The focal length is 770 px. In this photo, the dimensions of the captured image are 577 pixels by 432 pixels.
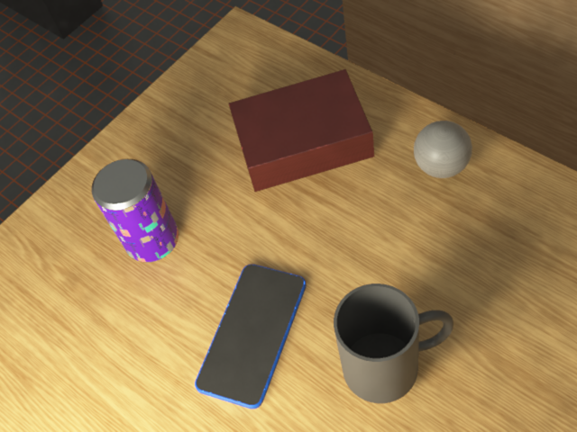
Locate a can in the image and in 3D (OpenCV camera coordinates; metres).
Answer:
(135, 210), at (-0.161, -0.006, 0.807)

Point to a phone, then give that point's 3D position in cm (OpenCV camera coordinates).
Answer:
[251,336], at (-4.0, 12.9, 82.2)

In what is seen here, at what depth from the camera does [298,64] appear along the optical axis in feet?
3.403

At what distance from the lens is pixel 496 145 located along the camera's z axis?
36.33 inches

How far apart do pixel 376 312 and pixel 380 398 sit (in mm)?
84

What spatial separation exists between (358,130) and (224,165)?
0.581 ft

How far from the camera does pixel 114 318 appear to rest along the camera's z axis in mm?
865

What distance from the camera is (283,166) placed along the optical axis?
906 millimetres

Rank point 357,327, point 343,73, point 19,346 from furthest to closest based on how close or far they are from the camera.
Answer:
point 343,73, point 19,346, point 357,327

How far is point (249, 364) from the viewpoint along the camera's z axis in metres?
0.805

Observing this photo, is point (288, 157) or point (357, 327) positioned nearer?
point (357, 327)

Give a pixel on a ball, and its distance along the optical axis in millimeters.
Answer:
[443, 148], 856 millimeters

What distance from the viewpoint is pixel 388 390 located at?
741mm

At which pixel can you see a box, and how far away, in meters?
(302, 130), 0.911 meters

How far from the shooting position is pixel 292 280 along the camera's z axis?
852 millimetres

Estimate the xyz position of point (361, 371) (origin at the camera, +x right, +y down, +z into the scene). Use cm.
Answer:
(6.8, 14.3, 70.7)

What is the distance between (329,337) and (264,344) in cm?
6.9

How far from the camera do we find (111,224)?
33.02 inches

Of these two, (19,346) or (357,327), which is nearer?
(357,327)

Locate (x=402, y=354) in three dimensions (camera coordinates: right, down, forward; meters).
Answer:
(0.101, 0.123, 0.680)

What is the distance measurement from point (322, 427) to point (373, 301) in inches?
5.50
